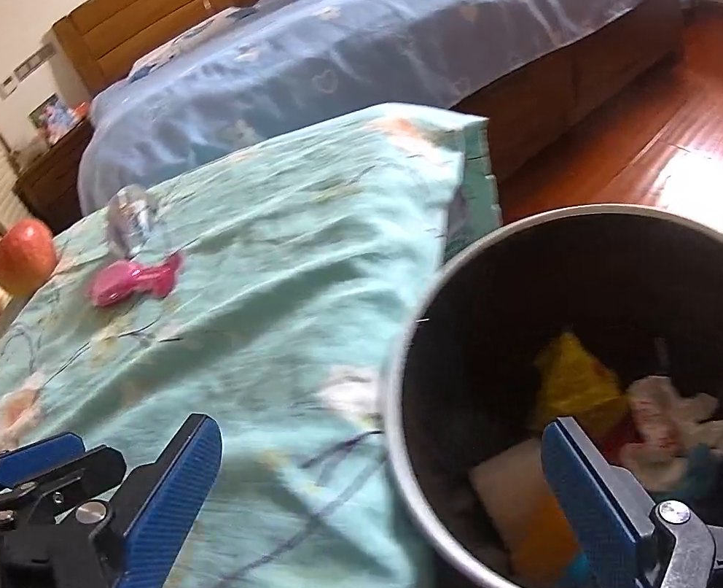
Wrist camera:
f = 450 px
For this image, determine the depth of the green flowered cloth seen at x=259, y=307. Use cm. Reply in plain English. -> The z-distance from the camera to the green flowered cloth seen at x=259, y=307 is 22.4 centimeters.
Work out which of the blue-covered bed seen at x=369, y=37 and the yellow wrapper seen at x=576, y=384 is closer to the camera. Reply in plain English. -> Of the blue-covered bed seen at x=369, y=37 and the yellow wrapper seen at x=576, y=384, the one in front from the camera's view is the yellow wrapper.
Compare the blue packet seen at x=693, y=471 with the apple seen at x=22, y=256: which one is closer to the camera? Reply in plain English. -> Checking the blue packet seen at x=693, y=471 against the apple seen at x=22, y=256, the one with less depth is the blue packet.
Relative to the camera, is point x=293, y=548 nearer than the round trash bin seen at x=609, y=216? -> yes
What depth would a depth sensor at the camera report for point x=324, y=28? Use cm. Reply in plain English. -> Relative to the camera, point x=324, y=28 sits at a depth of 59.9 centimeters.
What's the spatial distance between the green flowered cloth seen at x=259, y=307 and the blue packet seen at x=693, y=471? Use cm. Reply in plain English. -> A straight line from the green flowered cloth seen at x=259, y=307 to the blue packet seen at x=693, y=471 would be 23.7 centimeters long.
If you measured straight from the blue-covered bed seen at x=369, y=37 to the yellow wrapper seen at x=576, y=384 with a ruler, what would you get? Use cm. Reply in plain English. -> A string stretched from the blue-covered bed seen at x=369, y=37 to the yellow wrapper seen at x=576, y=384 would measure 58.6 centimeters.
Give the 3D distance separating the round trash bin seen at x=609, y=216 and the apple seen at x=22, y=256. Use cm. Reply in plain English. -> From the round trash bin seen at x=609, y=216 to the apple seen at x=22, y=256 it is 53.8 centimeters.
